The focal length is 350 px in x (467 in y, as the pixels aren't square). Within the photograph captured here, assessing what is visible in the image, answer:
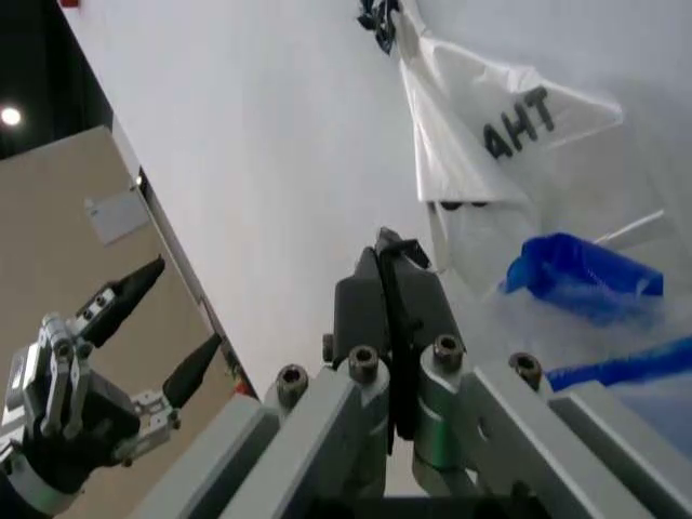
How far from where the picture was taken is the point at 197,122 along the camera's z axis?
714 mm

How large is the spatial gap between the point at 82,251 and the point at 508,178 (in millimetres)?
2249

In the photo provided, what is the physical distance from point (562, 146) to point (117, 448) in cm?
42.4

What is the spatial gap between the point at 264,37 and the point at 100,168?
6.960 ft

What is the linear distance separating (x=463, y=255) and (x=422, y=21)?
194mm

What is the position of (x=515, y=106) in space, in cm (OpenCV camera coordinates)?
(16.0, -11.0, 32.8)

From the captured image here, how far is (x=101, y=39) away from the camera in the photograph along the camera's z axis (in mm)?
868

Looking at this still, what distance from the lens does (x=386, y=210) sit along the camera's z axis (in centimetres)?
48.4

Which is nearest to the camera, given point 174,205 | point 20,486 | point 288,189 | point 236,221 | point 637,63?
point 20,486

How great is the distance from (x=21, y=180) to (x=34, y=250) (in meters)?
0.331

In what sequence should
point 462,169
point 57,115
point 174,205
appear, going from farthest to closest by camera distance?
point 57,115
point 174,205
point 462,169

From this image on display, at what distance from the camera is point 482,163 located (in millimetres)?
352

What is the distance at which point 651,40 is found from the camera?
270 mm

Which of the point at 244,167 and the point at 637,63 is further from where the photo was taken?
the point at 244,167

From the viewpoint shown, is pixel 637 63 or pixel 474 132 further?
pixel 474 132

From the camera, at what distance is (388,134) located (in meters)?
0.446

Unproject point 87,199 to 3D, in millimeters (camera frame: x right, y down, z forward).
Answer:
(-1500, -276, 2021)

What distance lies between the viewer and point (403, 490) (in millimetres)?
652

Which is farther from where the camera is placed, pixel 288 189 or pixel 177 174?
pixel 177 174

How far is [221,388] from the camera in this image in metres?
2.158

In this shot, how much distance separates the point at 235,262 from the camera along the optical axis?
795 mm

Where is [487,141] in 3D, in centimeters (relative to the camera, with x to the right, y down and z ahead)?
(14.6, -9.3, 35.8)

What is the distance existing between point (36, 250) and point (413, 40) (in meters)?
2.203
